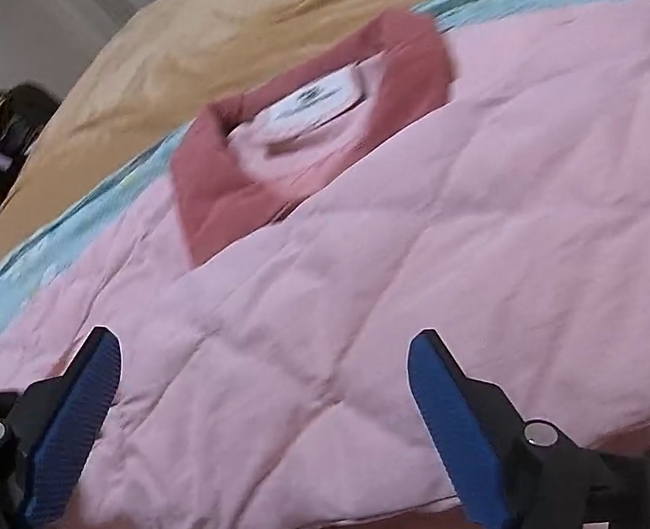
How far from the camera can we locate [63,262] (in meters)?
0.498

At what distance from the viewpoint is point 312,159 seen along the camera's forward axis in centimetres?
31.7

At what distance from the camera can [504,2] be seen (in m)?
0.322

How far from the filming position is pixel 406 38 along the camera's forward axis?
0.300 meters

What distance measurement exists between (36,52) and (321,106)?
289.8 centimetres

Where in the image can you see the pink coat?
(501, 249)

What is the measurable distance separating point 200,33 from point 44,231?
0.437 metres

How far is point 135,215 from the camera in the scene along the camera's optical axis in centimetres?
38.4

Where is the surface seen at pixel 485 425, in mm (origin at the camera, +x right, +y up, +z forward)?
(31, -31, 83)

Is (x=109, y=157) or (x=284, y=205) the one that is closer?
(x=284, y=205)

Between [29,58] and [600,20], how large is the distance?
301.3cm

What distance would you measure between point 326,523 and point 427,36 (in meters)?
0.291

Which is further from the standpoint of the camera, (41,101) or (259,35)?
(41,101)

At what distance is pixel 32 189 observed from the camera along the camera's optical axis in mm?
783

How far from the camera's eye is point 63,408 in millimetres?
79

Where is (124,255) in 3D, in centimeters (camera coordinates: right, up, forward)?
(-16.0, 0.5, 35.9)

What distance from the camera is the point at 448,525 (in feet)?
0.475
